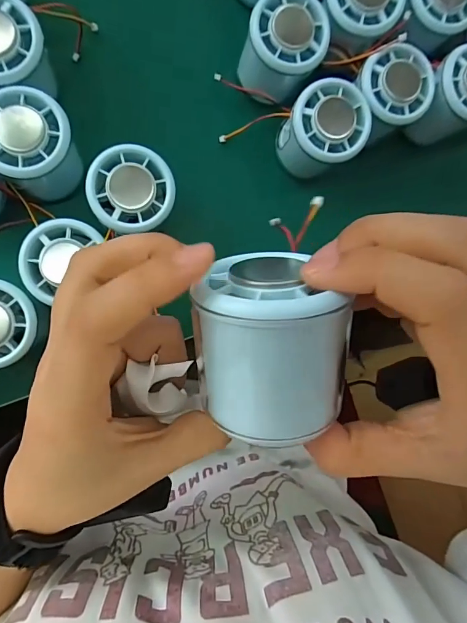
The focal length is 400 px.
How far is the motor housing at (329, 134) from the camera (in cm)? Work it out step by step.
Edges: (321, 78), (321, 174)
Physical span ≈ 7.4 cm
Span in the image = 174 - 78 = 96 px
Depth = focal length · physical span / span in the image = 400 · 7.4 / 96 = 30.8 cm
